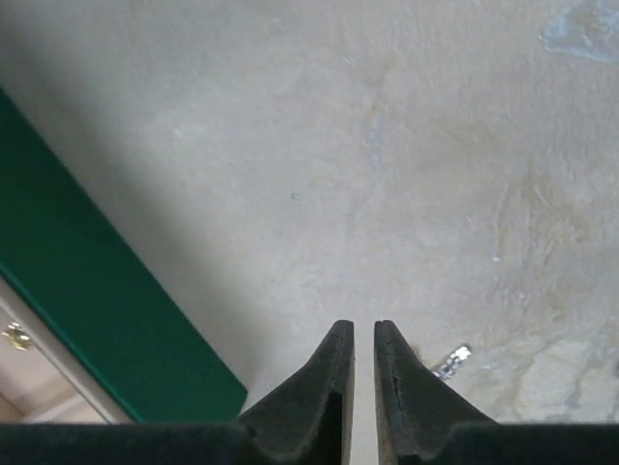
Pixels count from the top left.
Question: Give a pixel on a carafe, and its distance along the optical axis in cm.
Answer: Carafe not found.

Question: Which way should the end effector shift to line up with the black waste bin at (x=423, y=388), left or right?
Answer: Can't see any black waste bin.

